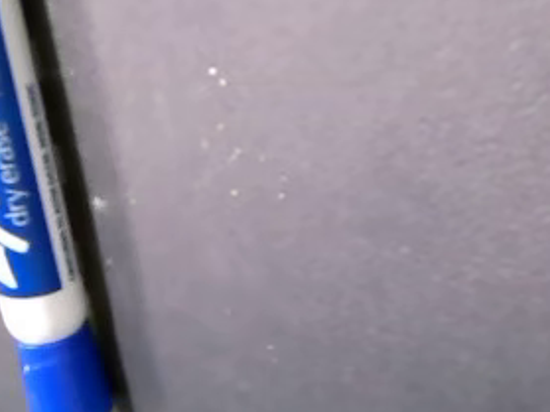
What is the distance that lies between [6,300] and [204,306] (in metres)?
0.044

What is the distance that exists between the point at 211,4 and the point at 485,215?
49mm

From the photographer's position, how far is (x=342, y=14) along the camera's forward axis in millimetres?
84

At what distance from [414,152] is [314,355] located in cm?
4.1

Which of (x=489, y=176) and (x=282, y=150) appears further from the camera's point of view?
(x=282, y=150)

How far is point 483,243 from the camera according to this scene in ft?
0.266

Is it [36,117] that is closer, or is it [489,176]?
[489,176]

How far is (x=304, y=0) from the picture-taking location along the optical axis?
8.7cm

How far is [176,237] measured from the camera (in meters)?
0.123

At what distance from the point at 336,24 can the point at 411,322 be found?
0.041 m

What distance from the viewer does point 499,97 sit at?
2.92 inches

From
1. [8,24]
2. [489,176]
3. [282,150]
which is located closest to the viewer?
[489,176]

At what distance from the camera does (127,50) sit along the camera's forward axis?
0.114 metres

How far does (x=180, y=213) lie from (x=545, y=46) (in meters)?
0.069

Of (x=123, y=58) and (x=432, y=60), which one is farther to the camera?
(x=123, y=58)

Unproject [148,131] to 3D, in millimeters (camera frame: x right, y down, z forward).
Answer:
(-22, -13, 118)

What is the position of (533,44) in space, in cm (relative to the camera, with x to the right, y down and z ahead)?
(2.6, -1.7, 7.0)

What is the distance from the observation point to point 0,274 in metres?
0.136

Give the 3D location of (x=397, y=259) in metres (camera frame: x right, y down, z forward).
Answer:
(0.016, 0.007, 0.091)

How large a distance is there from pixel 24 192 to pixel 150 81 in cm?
3.6

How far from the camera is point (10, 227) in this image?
13.1 centimetres

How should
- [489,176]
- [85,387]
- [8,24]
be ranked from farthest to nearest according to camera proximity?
[85,387]
[8,24]
[489,176]

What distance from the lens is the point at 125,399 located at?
157mm
